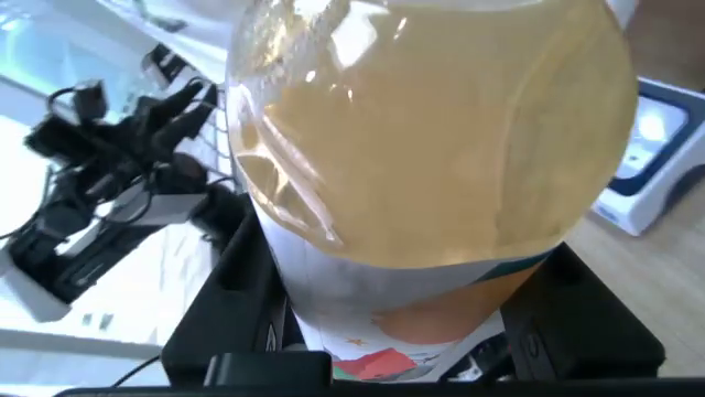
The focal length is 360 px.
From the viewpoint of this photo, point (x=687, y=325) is 11.1 inches away.
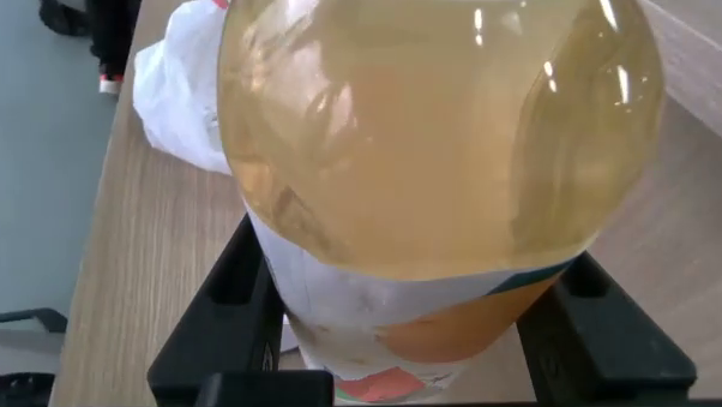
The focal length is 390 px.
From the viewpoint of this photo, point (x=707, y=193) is 12.7 inches away.
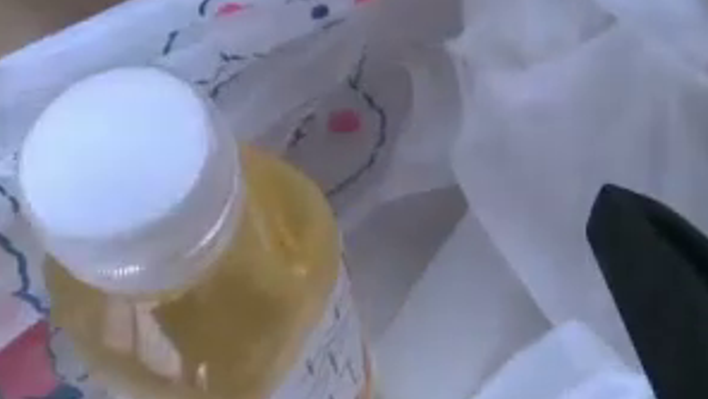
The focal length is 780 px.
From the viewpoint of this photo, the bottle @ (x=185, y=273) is 5.3 inches away.
